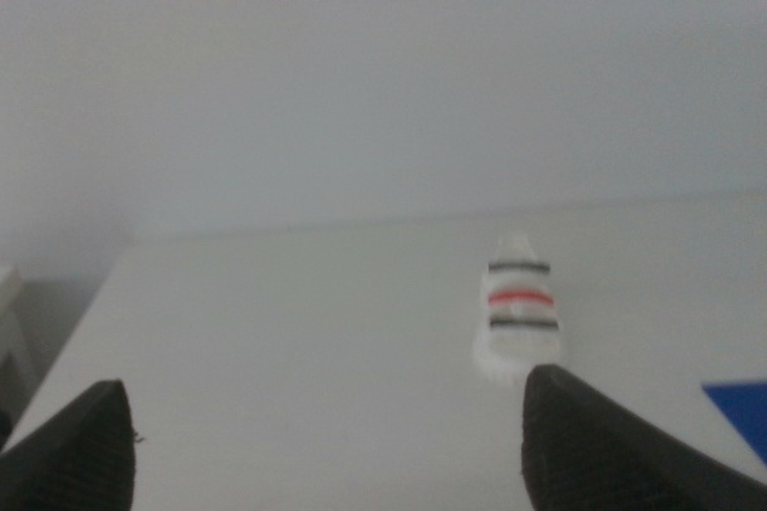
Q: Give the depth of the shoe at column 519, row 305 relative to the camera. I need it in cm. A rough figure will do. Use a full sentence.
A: Looking through the camera, the shoe at column 519, row 305 is about 41 cm away.
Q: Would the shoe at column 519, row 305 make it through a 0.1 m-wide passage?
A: yes
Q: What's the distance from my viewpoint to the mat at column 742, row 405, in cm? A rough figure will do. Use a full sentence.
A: The mat at column 742, row 405 sits 36 cm from the camera.
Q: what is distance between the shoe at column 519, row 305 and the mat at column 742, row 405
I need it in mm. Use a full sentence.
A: A straight line from the shoe at column 519, row 305 to the mat at column 742, row 405 would be 129 mm long.
